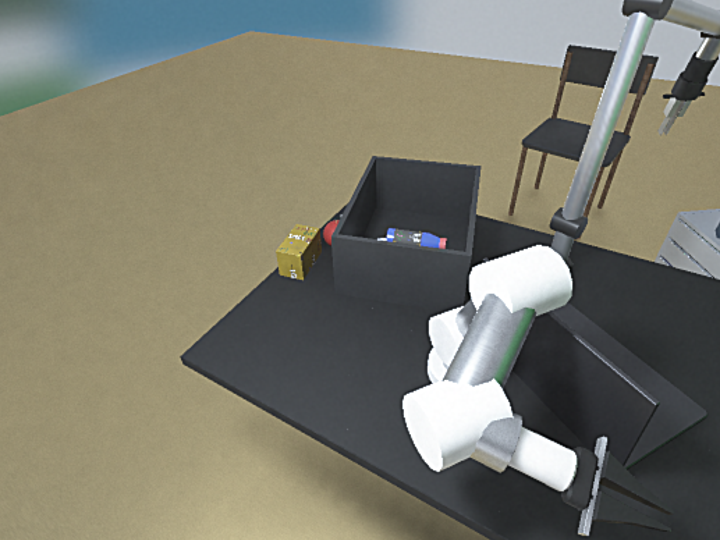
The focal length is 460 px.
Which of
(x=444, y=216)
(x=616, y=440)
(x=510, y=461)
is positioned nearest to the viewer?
(x=510, y=461)

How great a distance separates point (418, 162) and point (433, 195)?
0.368ft

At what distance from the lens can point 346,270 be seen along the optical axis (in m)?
1.057

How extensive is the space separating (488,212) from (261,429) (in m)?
1.785

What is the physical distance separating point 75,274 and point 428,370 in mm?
2163

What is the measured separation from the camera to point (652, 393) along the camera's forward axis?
88.0 centimetres

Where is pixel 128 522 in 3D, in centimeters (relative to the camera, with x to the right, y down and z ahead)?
(-71.9, 78.3, 144.4)

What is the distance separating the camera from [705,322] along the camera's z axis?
1028 millimetres

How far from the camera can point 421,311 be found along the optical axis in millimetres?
1065

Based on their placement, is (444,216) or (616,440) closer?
(616,440)

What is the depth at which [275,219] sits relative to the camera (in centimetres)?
271.3

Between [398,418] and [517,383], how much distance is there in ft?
0.806

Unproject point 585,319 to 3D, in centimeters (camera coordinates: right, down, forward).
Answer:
(49.1, 10.6, 102.2)

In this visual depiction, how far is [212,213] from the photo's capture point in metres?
2.772

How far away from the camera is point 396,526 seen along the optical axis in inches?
56.40

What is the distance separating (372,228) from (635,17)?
2.466 ft

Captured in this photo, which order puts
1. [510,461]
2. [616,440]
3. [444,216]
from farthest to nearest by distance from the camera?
1. [444,216]
2. [616,440]
3. [510,461]

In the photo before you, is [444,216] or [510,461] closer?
[510,461]

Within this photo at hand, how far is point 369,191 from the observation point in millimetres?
1271

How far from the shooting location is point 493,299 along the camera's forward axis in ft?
2.087

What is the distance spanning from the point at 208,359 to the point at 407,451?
0.447 meters

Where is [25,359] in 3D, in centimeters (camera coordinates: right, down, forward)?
(-142.3, 38.0, 193.3)
